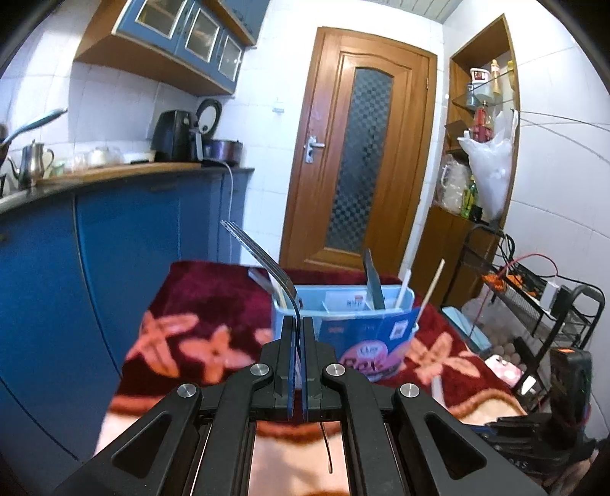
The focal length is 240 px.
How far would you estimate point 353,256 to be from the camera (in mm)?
1597

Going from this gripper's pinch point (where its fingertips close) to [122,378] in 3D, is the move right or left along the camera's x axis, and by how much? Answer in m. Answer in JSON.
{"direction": "left", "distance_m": 0.217}

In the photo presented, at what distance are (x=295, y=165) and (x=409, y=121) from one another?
32.49 inches

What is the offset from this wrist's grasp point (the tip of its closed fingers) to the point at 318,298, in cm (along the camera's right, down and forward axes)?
(2.3, 1.2, 16.2)

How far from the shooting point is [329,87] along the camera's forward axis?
3.925 ft

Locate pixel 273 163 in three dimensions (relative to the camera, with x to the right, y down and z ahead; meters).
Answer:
(-0.176, -0.644, 1.452)

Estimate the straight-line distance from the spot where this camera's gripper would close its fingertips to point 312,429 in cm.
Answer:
16.3

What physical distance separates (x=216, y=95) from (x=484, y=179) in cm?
165.1

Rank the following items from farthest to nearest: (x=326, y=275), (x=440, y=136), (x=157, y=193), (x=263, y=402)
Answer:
1. (x=440, y=136)
2. (x=157, y=193)
3. (x=326, y=275)
4. (x=263, y=402)

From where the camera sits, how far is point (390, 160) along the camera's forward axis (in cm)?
133.7

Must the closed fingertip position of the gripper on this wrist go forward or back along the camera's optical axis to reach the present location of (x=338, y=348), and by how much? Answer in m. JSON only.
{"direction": "forward", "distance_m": 0.105}

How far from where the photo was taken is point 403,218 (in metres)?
1.46

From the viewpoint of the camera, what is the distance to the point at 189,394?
61mm

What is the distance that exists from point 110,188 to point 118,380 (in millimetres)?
621

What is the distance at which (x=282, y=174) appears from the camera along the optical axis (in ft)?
4.84

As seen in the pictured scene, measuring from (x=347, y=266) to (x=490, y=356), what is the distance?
4.038 ft

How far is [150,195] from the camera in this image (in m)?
0.63

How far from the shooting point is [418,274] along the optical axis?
4.304 ft

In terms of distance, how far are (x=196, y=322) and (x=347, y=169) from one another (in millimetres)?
1345

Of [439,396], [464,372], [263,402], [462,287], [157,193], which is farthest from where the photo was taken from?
[462,287]

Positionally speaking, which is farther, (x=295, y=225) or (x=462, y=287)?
(x=295, y=225)

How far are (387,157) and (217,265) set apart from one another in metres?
1.30

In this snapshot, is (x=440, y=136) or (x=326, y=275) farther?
(x=440, y=136)

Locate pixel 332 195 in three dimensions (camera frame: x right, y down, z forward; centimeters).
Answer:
(20.7, -42.0, 146.3)

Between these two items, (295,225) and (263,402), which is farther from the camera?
(295,225)

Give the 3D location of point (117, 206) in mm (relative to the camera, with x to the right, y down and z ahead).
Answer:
(-505, -149, 494)

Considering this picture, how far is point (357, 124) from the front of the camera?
4.204 ft
